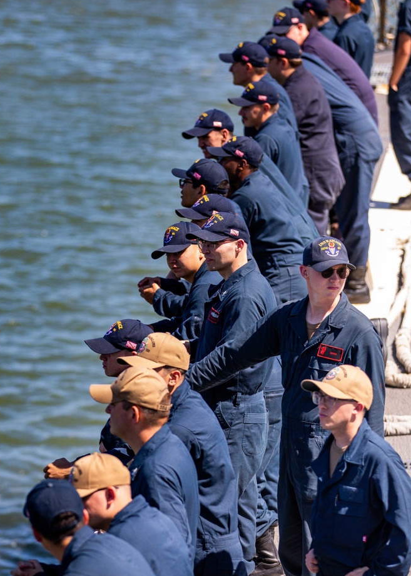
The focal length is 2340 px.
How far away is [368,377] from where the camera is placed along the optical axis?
9731 mm

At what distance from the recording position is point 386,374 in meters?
15.9

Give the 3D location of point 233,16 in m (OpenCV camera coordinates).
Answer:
(0.74, -7.32, 63.11)

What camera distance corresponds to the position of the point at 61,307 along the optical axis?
117ft

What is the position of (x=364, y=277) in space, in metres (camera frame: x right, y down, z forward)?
(1.18, -0.08, 17.38)

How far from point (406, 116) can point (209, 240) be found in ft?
30.0

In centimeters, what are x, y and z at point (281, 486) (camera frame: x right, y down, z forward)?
(34, 89, 1042)

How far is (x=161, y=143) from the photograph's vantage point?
47189 millimetres

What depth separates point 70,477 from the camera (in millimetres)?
8092

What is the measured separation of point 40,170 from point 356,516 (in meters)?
37.2

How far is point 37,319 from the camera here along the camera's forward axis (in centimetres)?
3493

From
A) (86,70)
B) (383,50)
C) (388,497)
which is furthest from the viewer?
(86,70)

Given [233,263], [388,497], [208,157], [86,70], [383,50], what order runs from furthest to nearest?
[86,70] → [383,50] → [208,157] → [233,263] → [388,497]

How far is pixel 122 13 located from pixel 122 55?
644 centimetres

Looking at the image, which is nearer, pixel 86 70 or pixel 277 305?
pixel 277 305

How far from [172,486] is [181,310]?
176 inches

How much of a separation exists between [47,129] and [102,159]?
12.7ft

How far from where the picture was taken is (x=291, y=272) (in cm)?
1371

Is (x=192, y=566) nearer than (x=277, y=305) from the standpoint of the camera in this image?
Yes

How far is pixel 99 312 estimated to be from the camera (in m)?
35.2

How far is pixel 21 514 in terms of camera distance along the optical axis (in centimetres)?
2555

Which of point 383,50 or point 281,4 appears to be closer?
point 383,50

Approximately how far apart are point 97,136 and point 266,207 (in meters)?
35.3
